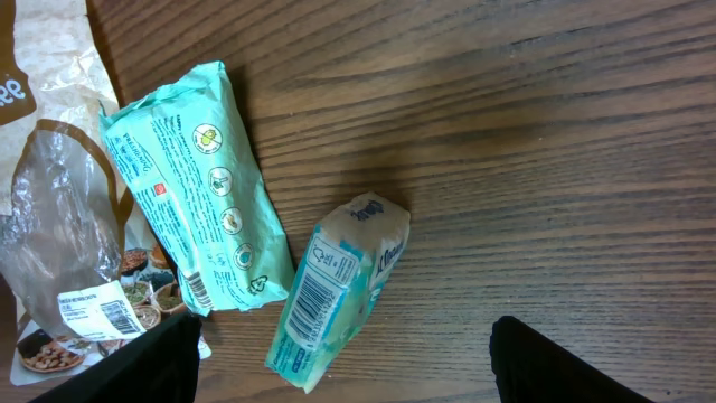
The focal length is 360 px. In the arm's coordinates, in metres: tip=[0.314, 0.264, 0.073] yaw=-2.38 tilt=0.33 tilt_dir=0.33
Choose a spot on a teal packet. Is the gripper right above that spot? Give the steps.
Teal packet: at (359, 240)
Going straight down, the gripper lands at: (389, 263)
Error right in the picture: about -0.009 m
Error up in the picture: about 0.013 m
Picture right, in the arm's axes = (cos(yaw), sin(yaw)) = (cos(-2.38), sin(-2.38)) = (-0.724, -0.690)
Picture up, in the arm's axes = (-sin(yaw), cos(yaw)) = (0.690, -0.724)
Move = error right * picture right + error up * picture up = -0.009 * (-0.724, -0.690) + 0.013 * (0.690, -0.724) = (0.015, -0.003) m
New position = tip + move = (0.314, 0.264) + (0.015, -0.003) = (0.329, 0.261) m
Distance to move = sqrt(0.015^2 + (-0.003)^2) = 0.015 m
Lined up (within 0.02 m)? 0.015 < 0.02, so yes
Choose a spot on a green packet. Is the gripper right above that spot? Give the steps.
Green packet: at (175, 139)
Going straight down, the gripper lands at: (389, 263)
Error right in the picture: about -0.101 m
Error up in the picture: about 0.040 m
Picture right, in the arm's axes = (cos(yaw), sin(yaw)) = (cos(-2.38), sin(-2.38)) = (-0.724, -0.690)
Picture up, in the arm's axes = (-sin(yaw), cos(yaw)) = (0.690, -0.724)
Move = error right * picture right + error up * picture up = -0.101 * (-0.724, -0.690) + 0.040 * (0.690, -0.724) = (0.101, 0.041) m
New position = tip + move = (0.314, 0.264) + (0.101, 0.041) = (0.415, 0.305) m
Distance to move = sqrt(0.101^2 + 0.041^2) = 0.109 m
Lined up (within 0.02 m)? 0.109 >= 0.02, so no
